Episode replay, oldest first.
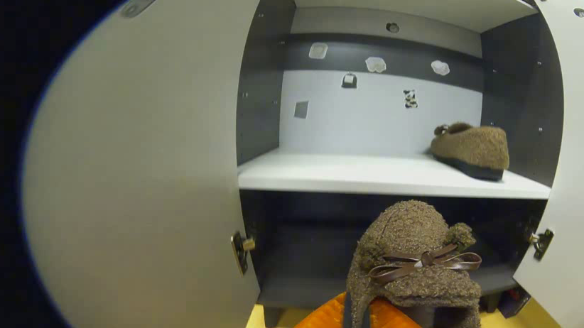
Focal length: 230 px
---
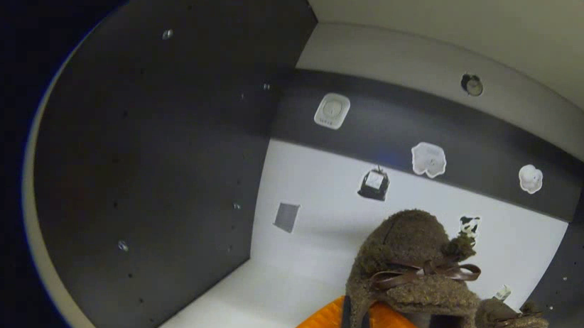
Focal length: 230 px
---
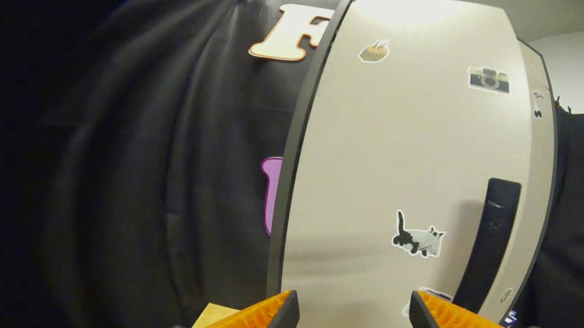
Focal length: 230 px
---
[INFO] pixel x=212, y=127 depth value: 0.651 m
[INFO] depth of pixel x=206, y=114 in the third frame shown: 0.648 m
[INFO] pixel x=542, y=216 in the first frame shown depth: 0.175 m
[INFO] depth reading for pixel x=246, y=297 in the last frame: 0.659 m
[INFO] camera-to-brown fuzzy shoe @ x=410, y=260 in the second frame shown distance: 0.125 m
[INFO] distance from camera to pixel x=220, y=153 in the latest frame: 0.653 m
